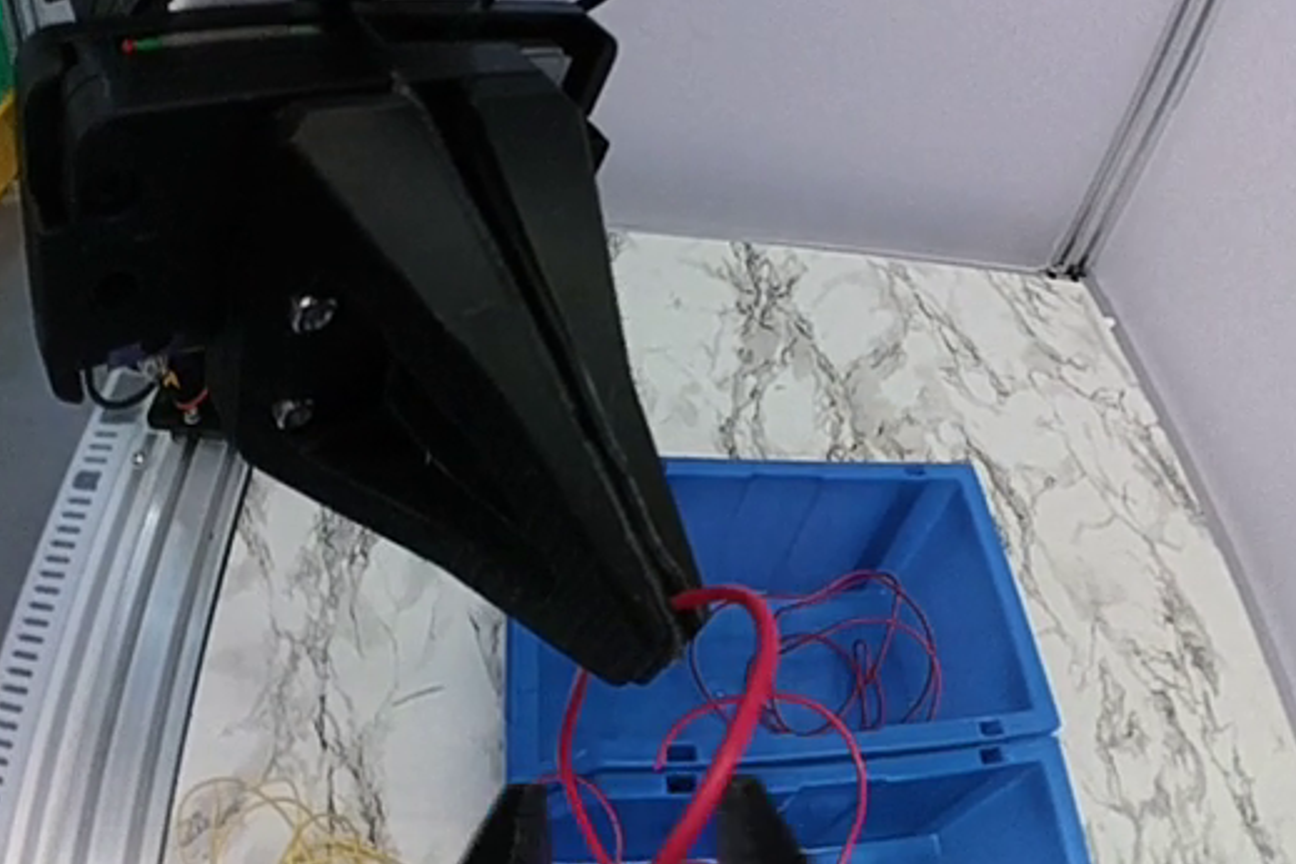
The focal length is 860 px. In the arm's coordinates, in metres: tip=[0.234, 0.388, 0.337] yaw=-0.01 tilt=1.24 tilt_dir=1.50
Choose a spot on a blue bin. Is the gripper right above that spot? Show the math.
Blue bin: pixel (777, 528)
Going straight down, the gripper lands: below the picture
Offset right in the picture ≈ 0.119 m
Offset up in the picture ≈ 0.223 m
Picture right, in the arm's axes = (cos(yaw), sin(yaw)) = (cos(-0.01), sin(-0.01)) = (1.000, -0.010)
Picture up, in the arm's axes = (-sin(yaw), cos(yaw)) = (0.010, 1.000)
Move = offset right × picture right + offset up × picture up = 0.119 × (1.000, -0.010) + 0.223 × (0.010, 1.000) = (0.121, 0.222) m
Target = tip + move = (0.234, 0.388) + (0.121, 0.222) = (0.355, 0.610) m
Length of the move = √(0.121² + 0.222²) = 0.253 m
Lined up (within 0.02 m)? 0.253 ≥ 0.02, so no
